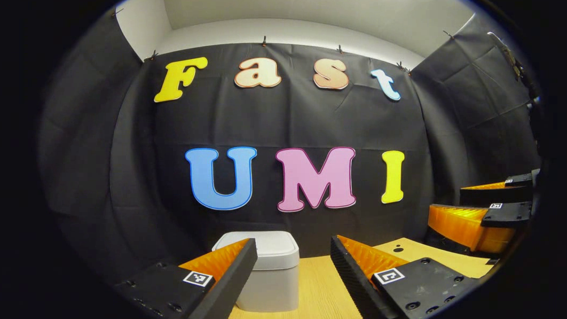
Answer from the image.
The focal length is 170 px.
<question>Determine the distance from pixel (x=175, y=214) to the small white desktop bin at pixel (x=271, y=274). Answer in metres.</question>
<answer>0.643 metres</answer>
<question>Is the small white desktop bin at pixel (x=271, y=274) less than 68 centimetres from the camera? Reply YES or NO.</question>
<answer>YES</answer>
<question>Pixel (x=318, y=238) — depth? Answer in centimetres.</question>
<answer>73.0 centimetres</answer>
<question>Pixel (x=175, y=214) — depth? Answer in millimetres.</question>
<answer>691 millimetres</answer>
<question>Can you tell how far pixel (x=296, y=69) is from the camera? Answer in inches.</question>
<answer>31.6 inches</answer>
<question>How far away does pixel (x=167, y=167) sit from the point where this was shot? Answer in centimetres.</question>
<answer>69.8 centimetres</answer>
